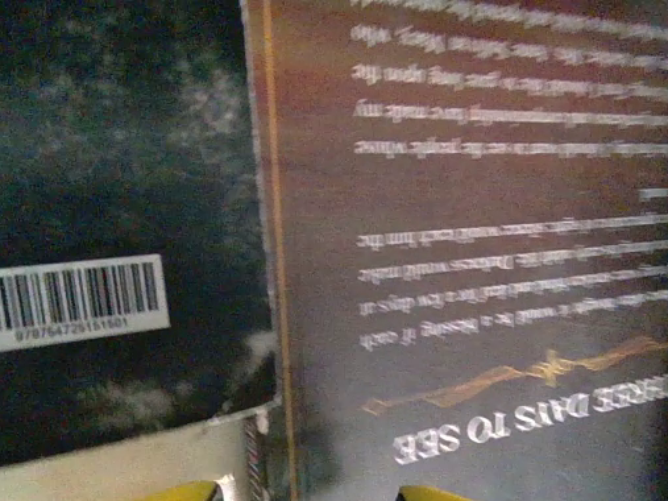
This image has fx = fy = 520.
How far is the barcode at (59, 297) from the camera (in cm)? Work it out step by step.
Real span: about 1.0 cm
Endpoints: (55, 265), (65, 341)
Span in pixels = sqrt((65 - 55)^2 + (341 - 265)^2) = 77 px
Depth = focal length * real span / span in pixels = 520 * 1.0 / 77 = 6.8 cm
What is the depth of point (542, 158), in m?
0.111
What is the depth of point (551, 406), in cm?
12.2
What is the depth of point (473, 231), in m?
0.107
